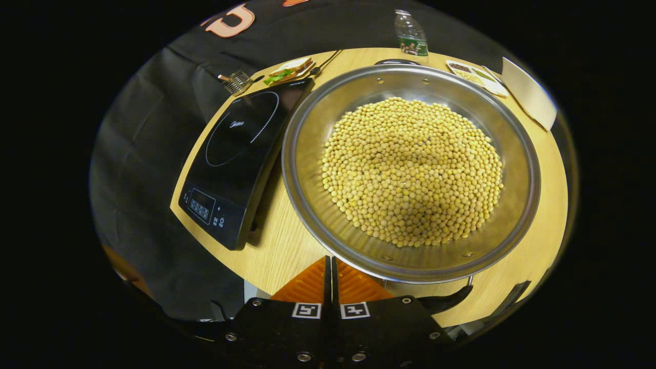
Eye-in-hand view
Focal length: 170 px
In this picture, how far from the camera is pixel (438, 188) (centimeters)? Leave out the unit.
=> 15.3
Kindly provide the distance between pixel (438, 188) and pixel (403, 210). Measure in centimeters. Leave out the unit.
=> 5.0
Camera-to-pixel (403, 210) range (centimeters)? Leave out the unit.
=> 16.2
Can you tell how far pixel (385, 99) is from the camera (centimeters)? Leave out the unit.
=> 19.8
